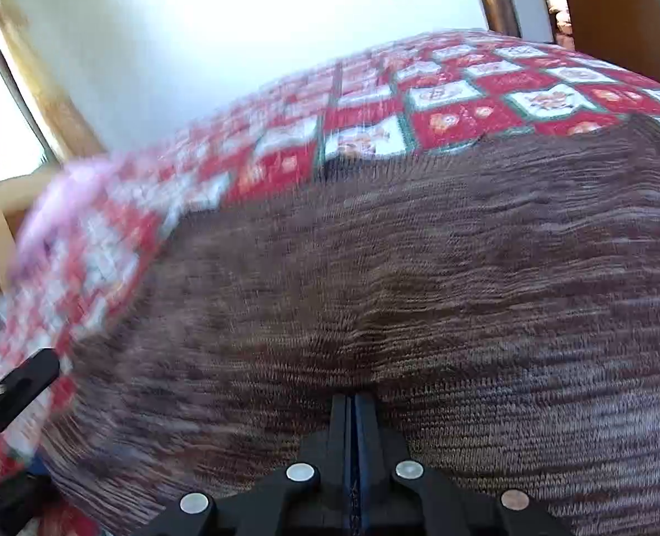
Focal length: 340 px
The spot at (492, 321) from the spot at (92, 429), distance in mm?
218 millimeters

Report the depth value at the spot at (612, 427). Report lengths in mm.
66 millimeters

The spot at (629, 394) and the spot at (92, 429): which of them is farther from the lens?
the spot at (92, 429)

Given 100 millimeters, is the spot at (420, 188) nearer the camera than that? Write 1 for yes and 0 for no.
0

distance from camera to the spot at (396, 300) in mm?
134 millimeters

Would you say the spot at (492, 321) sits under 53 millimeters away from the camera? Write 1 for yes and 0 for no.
0

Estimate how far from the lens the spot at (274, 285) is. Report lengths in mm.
177 millimeters

